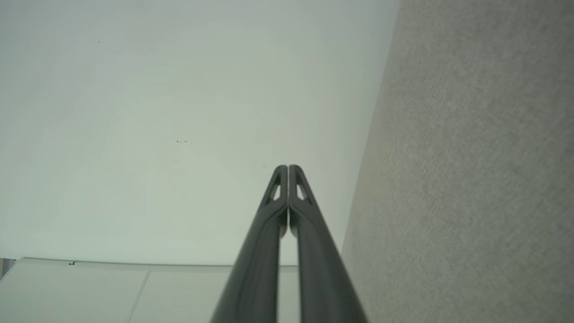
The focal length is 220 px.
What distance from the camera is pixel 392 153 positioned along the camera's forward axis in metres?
0.29

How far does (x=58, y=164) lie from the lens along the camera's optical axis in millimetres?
723

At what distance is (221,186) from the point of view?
0.77 metres

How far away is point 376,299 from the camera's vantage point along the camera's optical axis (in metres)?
0.34

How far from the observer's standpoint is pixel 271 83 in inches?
22.15

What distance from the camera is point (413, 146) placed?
0.24 m

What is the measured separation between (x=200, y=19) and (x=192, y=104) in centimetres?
21.2

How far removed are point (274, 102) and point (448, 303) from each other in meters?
0.52

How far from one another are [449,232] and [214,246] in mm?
961

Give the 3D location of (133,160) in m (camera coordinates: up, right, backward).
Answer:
(-0.005, -0.501, -0.711)

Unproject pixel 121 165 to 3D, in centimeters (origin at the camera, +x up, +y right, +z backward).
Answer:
(-2.3, -55.3, -72.4)

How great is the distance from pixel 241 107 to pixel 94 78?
1.304 ft

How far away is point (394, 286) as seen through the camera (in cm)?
28.5

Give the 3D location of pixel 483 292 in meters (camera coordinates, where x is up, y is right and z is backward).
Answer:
(-0.100, 0.147, -0.153)

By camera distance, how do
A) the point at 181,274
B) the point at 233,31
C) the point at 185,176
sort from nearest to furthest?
the point at 233,31
the point at 185,176
the point at 181,274

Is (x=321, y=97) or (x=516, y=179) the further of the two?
(x=321, y=97)

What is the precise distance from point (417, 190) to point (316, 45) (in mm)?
410

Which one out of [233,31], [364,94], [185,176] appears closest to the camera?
[233,31]

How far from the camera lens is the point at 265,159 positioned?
0.70 metres

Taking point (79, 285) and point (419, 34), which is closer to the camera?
point (419, 34)

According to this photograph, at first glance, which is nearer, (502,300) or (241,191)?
(502,300)

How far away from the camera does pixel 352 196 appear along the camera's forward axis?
0.78m

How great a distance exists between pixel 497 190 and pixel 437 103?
0.314ft
